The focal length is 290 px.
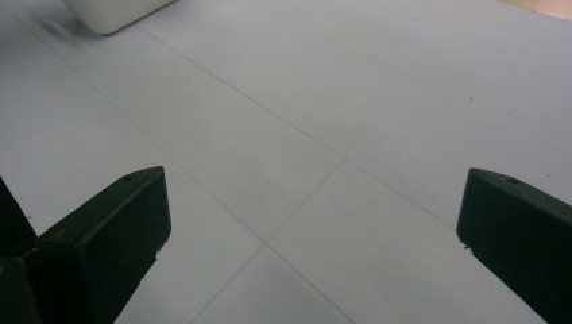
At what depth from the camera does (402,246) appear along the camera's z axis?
0.20m

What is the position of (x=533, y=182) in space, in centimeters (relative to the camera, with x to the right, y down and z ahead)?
(18.5, 1.6, 21.6)

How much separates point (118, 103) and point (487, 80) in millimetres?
362

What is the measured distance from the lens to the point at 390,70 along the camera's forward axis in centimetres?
29.3

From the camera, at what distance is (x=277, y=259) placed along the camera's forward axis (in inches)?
7.82

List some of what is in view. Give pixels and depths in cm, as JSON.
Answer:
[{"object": "white bin", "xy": [115, 14], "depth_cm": 34.3}]

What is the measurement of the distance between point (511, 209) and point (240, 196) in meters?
0.18

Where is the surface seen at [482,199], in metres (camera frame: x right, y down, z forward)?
(0.057, 0.011, 0.085)

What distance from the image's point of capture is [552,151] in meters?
0.23

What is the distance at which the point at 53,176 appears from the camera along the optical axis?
0.25m

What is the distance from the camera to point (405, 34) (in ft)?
1.06

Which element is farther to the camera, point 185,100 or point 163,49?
point 163,49

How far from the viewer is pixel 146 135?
268mm

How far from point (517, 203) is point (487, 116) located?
22.0cm

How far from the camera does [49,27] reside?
378 millimetres

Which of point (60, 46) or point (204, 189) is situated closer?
point (204, 189)

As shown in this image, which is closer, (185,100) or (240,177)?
(240,177)

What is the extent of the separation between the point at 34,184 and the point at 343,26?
1.129ft
